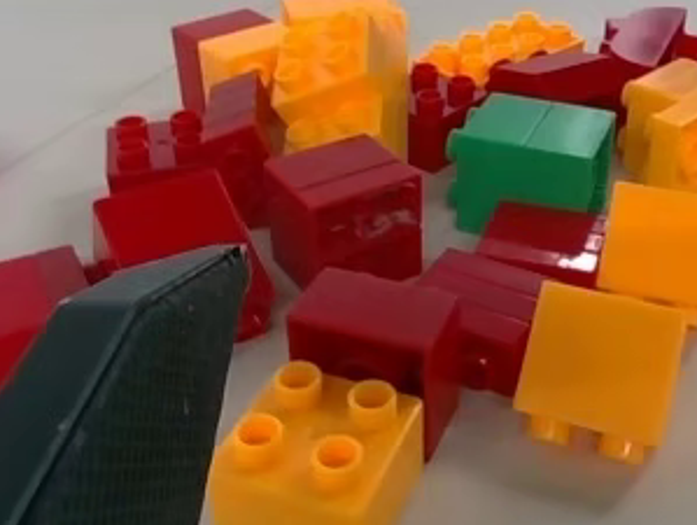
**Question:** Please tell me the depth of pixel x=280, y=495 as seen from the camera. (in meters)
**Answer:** About 0.169 m.

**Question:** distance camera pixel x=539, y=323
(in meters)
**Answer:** About 0.191 m.

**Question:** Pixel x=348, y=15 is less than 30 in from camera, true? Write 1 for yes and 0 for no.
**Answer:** 1

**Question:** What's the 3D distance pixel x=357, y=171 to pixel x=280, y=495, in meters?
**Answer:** About 0.092 m.

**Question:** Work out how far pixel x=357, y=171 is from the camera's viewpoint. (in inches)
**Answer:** About 9.2 in.

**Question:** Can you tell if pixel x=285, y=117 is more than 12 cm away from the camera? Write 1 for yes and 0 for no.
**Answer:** 1

